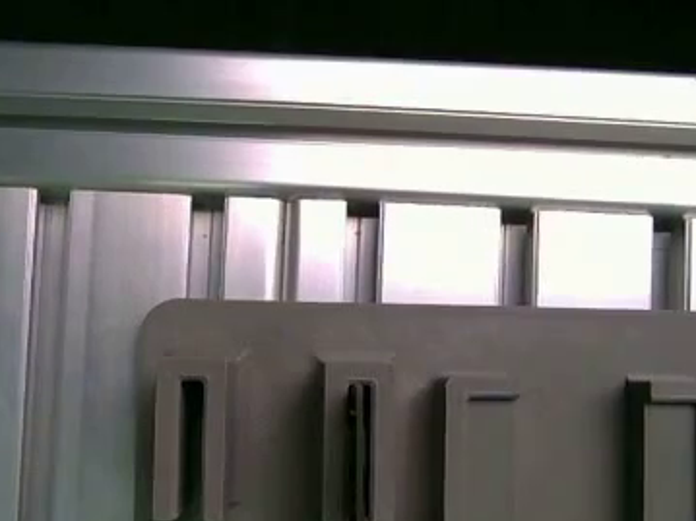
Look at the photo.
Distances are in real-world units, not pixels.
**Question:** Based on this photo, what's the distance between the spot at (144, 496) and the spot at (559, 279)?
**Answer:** 117 millimetres

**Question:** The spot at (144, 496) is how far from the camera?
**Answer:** 180 millimetres

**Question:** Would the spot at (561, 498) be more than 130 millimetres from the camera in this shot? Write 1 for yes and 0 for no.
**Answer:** 1

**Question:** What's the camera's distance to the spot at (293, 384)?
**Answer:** 185 millimetres

